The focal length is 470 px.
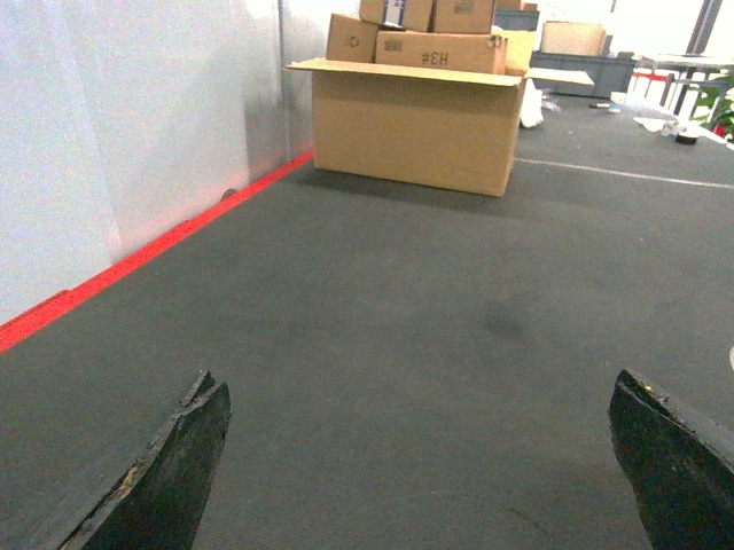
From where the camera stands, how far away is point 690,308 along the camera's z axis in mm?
663

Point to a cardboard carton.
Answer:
(419,122)

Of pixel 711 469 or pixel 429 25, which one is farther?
pixel 429 25

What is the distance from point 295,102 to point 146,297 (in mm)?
754

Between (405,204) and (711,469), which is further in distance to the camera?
(405,204)

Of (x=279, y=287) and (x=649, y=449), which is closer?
(x=649, y=449)

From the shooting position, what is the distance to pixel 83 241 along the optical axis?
654 millimetres

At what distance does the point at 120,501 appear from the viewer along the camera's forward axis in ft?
0.212

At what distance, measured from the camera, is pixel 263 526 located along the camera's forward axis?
351mm

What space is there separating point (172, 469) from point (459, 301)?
589 millimetres

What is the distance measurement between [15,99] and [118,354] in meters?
0.322

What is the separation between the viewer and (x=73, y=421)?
434 millimetres

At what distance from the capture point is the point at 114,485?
2.63 inches

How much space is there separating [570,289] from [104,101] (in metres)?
0.728

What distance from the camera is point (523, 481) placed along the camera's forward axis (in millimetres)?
393

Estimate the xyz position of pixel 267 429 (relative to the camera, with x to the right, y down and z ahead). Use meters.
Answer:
(-0.104, 0.135, 0.433)

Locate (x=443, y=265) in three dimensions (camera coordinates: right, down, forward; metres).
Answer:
(0.104, -0.034, 0.739)

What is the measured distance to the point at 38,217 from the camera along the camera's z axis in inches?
22.94
